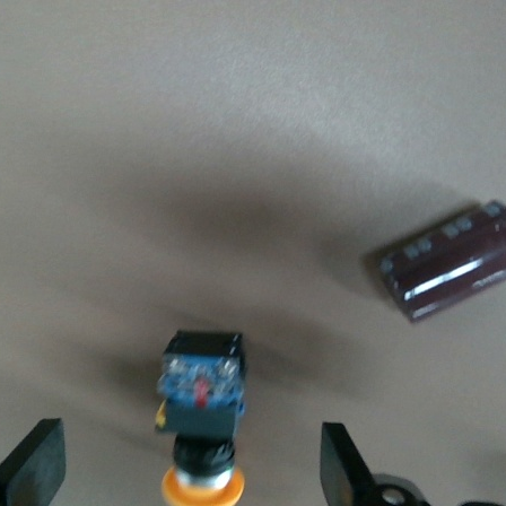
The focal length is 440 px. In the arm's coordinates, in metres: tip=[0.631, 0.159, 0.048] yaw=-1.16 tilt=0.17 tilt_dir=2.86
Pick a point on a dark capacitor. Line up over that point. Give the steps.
Dark capacitor: pixel (457, 260)
Going straight down, the gripper lands at: (205, 398)
Error right in the picture ≈ 0.097 m
Error up in the picture ≈ 0.062 m
Picture right, in the arm's axes = (cos(yaw), sin(yaw)) = (cos(-1.16), sin(-1.16)) = (0.399, -0.917)
Picture up, in the arm's axes = (-sin(yaw), cos(yaw)) = (0.917, 0.399)
Move = error right · picture right + error up · picture up = 0.097 · (0.399, -0.917) + 0.062 · (0.917, 0.399) = (0.096, -0.064) m
New position = tip + move = (0.631, 0.159) + (0.096, -0.064) = (0.727, 0.095) m
Length of the move = √(0.096² + (-0.064)²) = 0.115 m
Lined up before moving (within 0.02 m)? 0.115 ≥ 0.02, so no
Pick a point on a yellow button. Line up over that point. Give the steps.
Yellow button: pixel (202, 461)
Going straight down, the gripper lands at: (205, 398)
Error right in the picture ≈ -0.002 m
Error up in the picture ≈ -0.032 m
Picture right, in the arm's axes = (cos(yaw), sin(yaw)) = (cos(-1.16), sin(-1.16)) = (0.399, -0.917)
Picture up, in the arm's axes = (-sin(yaw), cos(yaw)) = (0.917, 0.399)
Move = error right · picture right + error up · picture up = -0.002 · (0.399, -0.917) + (-0.032) · (0.917, 0.399) = (-0.030, -0.011) m
New position = tip + move = (0.631, 0.159) + (-0.030, -0.011) = (0.601, 0.148) m
Length of the move = √((-0.030)² + (-0.011)²) = 0.032 m
Lined up before moving (within 0.02 m)? 0.032 ≥ 0.02, so no
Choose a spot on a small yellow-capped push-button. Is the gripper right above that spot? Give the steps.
Small yellow-capped push-button: pixel (202, 427)
Going straight down, the gripper lands at: (205, 398)
Error right in the picture ≈ -0.002 m
Error up in the picture ≈ -0.014 m
Picture right, in the arm's axes = (cos(yaw), sin(yaw)) = (cos(-1.16), sin(-1.16)) = (0.399, -0.917)
Picture up, in the arm's axes = (-sin(yaw), cos(yaw)) = (0.917, 0.399)
Move = error right · picture right + error up · picture up = -0.002 · (0.399, -0.917) + (-0.014) · (0.917, 0.399) = (-0.014, -0.004) m
New position = tip + move = (0.631, 0.159) + (-0.014, -0.004) = (0.617, 0.155) m
Length of the move = √((-0.014)² + (-0.004)²) = 0.015 m
Lined up (within 0.02 m)? 0.015 < 0.02, so yes
